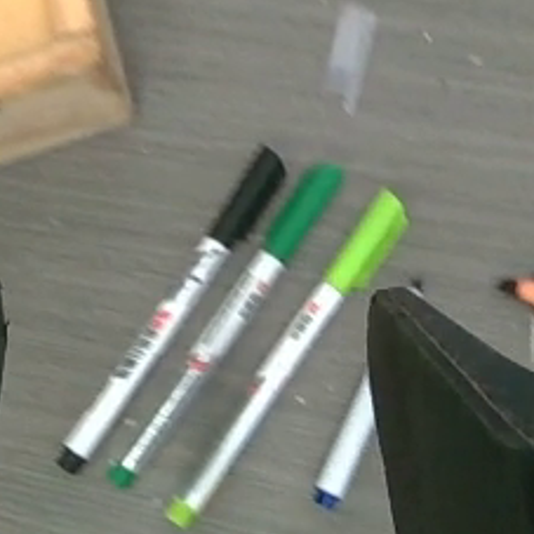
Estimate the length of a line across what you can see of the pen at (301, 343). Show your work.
Real size ≈ 13.9 cm
Edges: (179, 523), (399, 200)
Size in the image = √((399 − 179)² + (523 − 200)²) = 391 px
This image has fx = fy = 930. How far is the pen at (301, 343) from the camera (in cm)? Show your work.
Distance = focal length × real size / size in the image = 930 × 13.9 / 391 = 33.1 cm
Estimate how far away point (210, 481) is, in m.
0.323
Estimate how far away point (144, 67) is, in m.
0.385
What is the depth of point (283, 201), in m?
0.357
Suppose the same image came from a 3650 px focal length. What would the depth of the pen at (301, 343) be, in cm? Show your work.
Distance = focal length × real size / size in the image = 3650 × 13.9 / 391 = 129.8 cm
